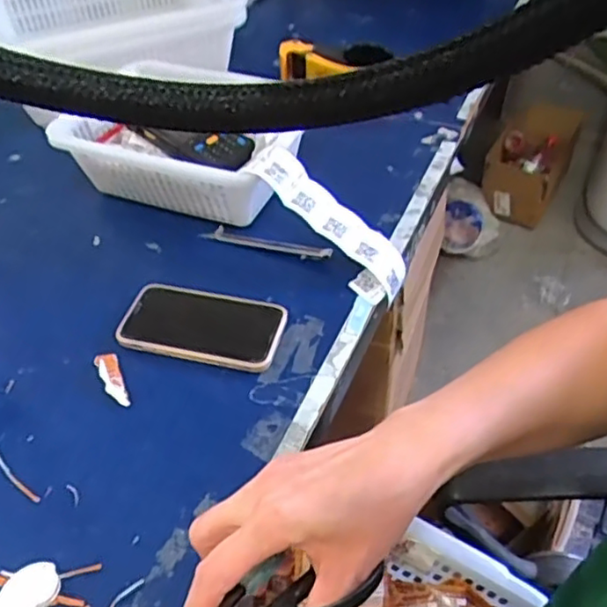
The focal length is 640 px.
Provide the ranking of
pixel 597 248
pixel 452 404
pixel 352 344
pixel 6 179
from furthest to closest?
1. pixel 597 248
2. pixel 6 179
3. pixel 352 344
4. pixel 452 404

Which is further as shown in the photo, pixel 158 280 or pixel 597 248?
pixel 597 248

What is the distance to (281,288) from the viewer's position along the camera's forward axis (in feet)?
2.158

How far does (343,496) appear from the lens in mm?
331

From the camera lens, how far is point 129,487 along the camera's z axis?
507 millimetres

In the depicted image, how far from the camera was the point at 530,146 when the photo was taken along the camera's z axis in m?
2.008

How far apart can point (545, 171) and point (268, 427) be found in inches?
65.95

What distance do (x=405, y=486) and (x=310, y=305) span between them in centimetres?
31.9

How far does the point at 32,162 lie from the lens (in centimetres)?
82.9

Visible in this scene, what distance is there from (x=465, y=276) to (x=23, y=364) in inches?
54.07

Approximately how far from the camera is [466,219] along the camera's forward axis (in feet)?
5.860

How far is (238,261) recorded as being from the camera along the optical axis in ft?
2.285

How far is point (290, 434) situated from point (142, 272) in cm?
25.8

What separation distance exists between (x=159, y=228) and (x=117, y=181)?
7.2cm

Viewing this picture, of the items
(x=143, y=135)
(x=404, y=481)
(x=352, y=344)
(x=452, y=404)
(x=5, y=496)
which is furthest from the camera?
(x=143, y=135)

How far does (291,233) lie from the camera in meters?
0.669

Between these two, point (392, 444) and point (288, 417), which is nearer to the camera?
point (392, 444)

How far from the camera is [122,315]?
630mm

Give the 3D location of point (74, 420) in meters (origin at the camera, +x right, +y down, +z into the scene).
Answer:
(-0.198, 0.100, 0.554)

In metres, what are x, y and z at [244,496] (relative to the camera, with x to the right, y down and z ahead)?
(-0.032, 0.103, 0.342)

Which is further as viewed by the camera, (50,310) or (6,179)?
(6,179)

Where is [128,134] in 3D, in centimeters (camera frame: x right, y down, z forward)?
(-19.9, -19.3, 73.4)

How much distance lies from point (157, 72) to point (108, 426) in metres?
0.479
